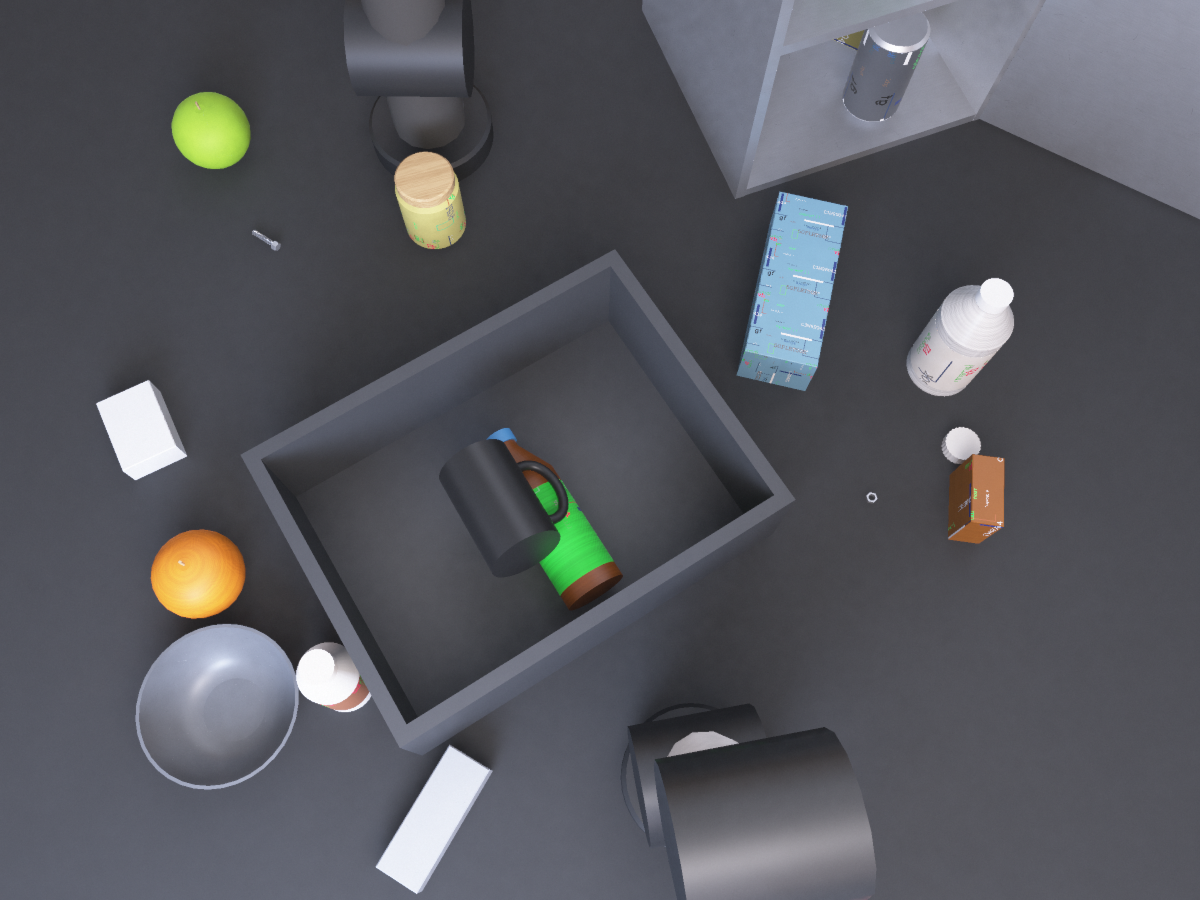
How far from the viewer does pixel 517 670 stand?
857mm

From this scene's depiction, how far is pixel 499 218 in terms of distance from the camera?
1.141 meters

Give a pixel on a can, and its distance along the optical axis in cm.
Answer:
[885, 67], 108.6 cm

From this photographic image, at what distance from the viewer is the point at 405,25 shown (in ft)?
3.157

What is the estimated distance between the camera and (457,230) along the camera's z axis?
43.68 inches

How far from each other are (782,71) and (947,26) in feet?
0.632

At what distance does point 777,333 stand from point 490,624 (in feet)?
1.332

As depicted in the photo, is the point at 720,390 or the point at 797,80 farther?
the point at 797,80

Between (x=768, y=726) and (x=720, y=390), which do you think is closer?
(x=768, y=726)

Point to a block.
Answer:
(434, 819)

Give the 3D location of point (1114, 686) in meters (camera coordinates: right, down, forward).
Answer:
(0.492, 0.226, 0.976)

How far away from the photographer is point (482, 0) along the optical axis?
1243 millimetres

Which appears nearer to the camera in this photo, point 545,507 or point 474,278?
point 545,507

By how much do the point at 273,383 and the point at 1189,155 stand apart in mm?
999

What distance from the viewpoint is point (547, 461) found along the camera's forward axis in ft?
3.421

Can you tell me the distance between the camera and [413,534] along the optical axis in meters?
1.016

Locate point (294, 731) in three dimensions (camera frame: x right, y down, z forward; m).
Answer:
(-0.286, 0.263, 0.954)

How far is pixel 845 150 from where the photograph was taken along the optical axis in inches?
45.73

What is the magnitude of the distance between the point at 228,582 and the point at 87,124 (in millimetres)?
603
